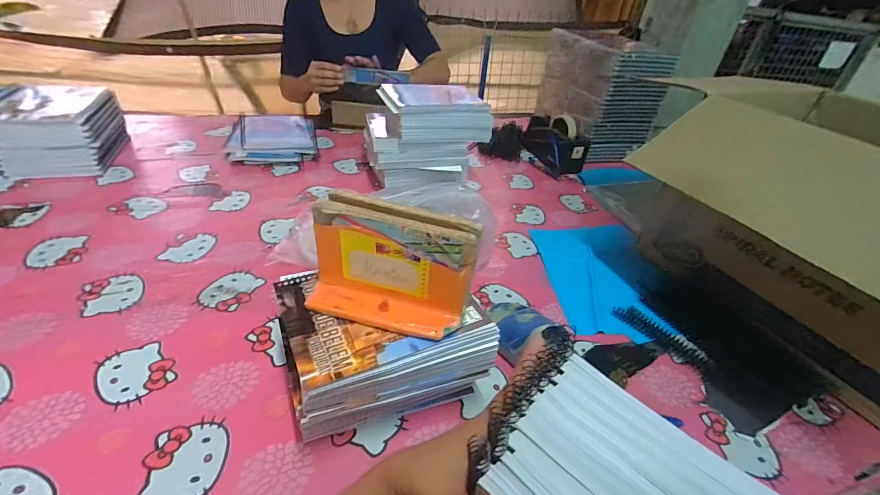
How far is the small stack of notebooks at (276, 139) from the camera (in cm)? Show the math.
Endpoints: (225, 143), (317, 142)
True size ≈ 22.9 cm
Size in pixels = √((317 - 225)² + (143 - 142)²) = 92 px
Focal length ≈ 390 px
Distance from the camera = focal length · true size / size in pixels = 390 · 22.9 / 92 = 97.1 cm
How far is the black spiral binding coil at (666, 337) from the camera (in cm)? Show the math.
Endpoints: (620, 307), (706, 364)
True size ≈ 15.4 cm
Size in pixels = √((706 - 620)² + (364 - 307)²) = 103 px
Distance from the camera = focal length · true size / size in pixels = 390 · 15.4 / 103 = 58.3 cm
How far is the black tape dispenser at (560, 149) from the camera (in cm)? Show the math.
Endpoints: (522, 145), (590, 145)
True size ≈ 18.6 cm
Size in pixels = 590 - 522 = 68 px
Distance from the camera = focal length · true size / size in pixels = 390 · 18.6 / 68 = 106.7 cm
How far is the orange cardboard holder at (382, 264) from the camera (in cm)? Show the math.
Endpoints: (313, 229), (475, 270)
True size ≈ 16.5 cm
Size in pixels = √((475 - 313)² + (270 - 229)²) = 167 px
Distance from the camera = focal length · true size / size in pixels = 390 · 16.5 / 167 = 38.5 cm
